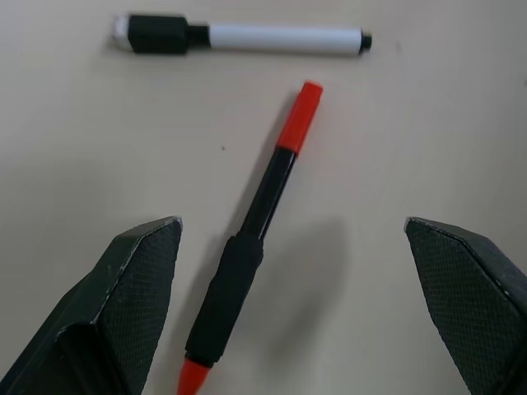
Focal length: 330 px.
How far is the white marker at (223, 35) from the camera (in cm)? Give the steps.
Physical size ≈ 10.7 cm
Endpoints: (113, 33), (371, 40)
Size in the image = √((371 − 113)² + (40 − 33)²) = 258 px
Distance from the camera = focal length × physical size / size in the image = 330 × 10.7 / 258 = 13.7 cm
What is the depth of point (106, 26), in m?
0.143
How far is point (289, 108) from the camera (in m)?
0.135
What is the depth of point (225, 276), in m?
0.111
